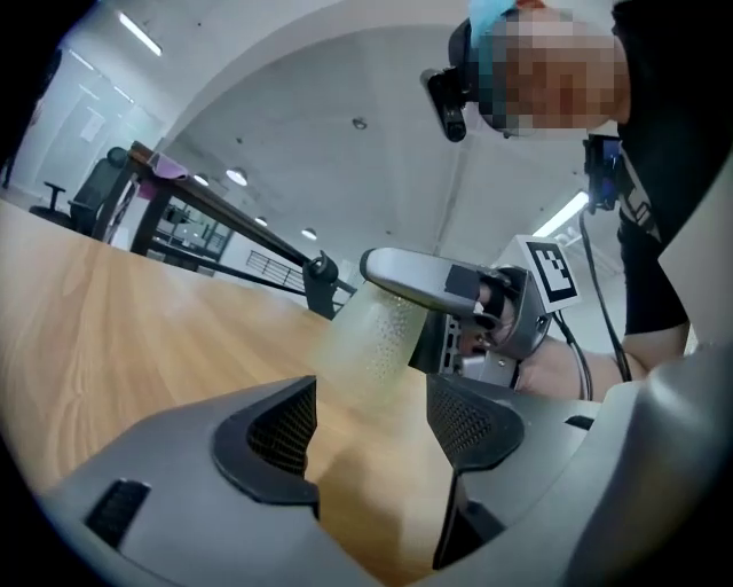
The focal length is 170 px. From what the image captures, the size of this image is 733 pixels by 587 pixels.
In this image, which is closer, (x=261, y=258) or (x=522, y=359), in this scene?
(x=522, y=359)

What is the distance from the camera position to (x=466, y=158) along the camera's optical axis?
201.4 centimetres

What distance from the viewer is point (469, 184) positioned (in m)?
2.454

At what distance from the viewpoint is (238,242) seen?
629.8cm

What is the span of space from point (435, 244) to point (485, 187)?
2770 millimetres

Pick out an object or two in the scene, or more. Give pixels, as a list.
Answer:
- cup (368, 343)

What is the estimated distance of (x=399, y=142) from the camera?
7.725 ft

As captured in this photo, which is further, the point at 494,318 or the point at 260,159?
the point at 260,159

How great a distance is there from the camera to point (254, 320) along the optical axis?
362mm

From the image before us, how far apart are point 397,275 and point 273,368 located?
0.230 meters

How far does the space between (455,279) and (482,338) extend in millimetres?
66

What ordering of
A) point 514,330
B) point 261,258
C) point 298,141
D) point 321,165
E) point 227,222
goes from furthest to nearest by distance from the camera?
1. point 261,258
2. point 321,165
3. point 298,141
4. point 227,222
5. point 514,330

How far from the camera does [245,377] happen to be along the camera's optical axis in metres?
0.170

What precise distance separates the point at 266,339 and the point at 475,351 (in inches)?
13.35

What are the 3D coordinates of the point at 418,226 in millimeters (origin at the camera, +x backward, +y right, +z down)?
(-4612, 1360, -1852)

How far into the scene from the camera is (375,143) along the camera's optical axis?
8.375ft

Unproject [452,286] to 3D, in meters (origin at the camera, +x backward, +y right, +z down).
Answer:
(-0.105, 0.053, -0.004)

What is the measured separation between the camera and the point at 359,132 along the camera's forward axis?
7.851 feet
